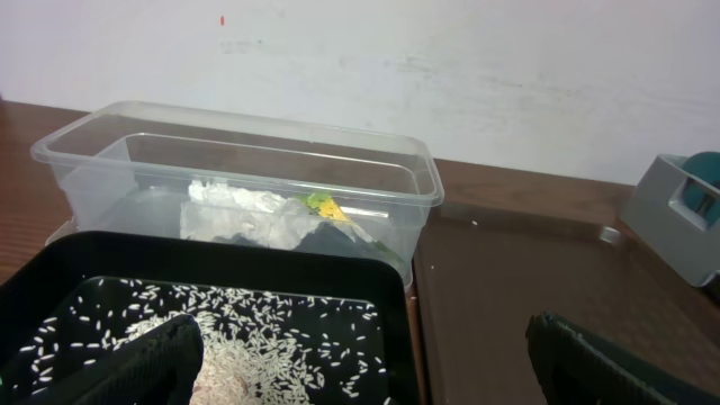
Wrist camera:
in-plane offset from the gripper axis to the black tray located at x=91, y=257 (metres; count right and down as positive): (-0.220, 0.097)
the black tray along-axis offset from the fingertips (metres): 0.174
